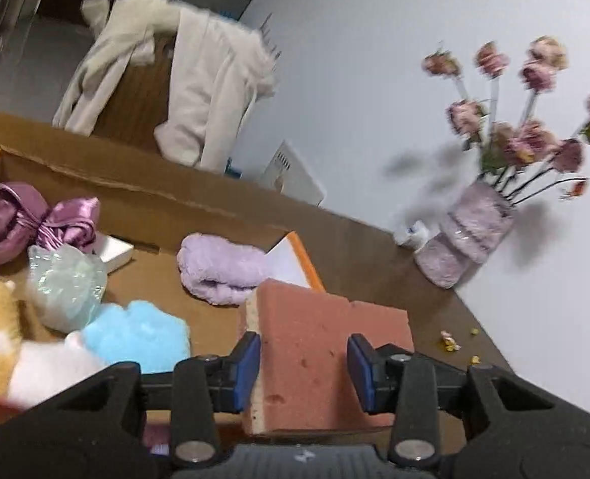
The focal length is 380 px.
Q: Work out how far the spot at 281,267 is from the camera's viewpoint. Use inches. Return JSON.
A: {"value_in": 16.0}
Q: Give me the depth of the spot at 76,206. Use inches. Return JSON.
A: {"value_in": 10.9}
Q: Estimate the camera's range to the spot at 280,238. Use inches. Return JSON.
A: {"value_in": 16.7}
